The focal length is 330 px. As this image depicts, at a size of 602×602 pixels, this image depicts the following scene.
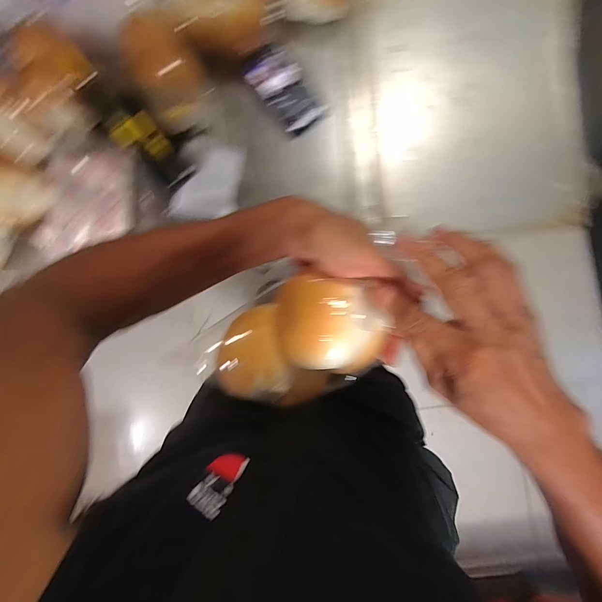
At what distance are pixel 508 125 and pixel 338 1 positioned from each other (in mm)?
371

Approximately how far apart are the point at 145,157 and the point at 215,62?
20.6cm

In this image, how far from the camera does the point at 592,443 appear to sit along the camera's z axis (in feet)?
0.759

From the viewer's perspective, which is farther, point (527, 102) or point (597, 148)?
point (597, 148)

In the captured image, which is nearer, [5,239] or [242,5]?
[242,5]

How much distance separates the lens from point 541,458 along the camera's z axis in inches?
8.83

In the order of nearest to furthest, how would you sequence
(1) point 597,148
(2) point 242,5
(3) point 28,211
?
(2) point 242,5 < (3) point 28,211 < (1) point 597,148

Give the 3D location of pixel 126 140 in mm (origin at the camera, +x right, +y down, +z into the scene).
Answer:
(-256, -235, 478)

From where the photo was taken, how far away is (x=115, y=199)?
0.598 m

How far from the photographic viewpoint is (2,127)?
0.559 m

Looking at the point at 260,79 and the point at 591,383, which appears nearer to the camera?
the point at 260,79

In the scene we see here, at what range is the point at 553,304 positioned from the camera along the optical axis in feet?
4.544

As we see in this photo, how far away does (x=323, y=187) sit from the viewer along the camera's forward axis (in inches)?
23.31

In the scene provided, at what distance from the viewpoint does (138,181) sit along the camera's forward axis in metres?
0.596

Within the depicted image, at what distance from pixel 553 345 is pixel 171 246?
5.457 ft

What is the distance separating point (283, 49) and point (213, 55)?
0.123 metres

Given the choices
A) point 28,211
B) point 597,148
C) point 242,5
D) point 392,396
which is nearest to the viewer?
point 392,396

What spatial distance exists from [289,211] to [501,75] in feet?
1.919

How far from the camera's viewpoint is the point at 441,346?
0.211 metres

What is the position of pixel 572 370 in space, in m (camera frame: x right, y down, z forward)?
(1.136, 0.292, 1.365)

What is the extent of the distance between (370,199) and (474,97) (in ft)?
0.846

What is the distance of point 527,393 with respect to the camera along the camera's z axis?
21.2 cm

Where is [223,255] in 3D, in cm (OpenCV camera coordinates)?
(-6.4, -3.8, 27.2)
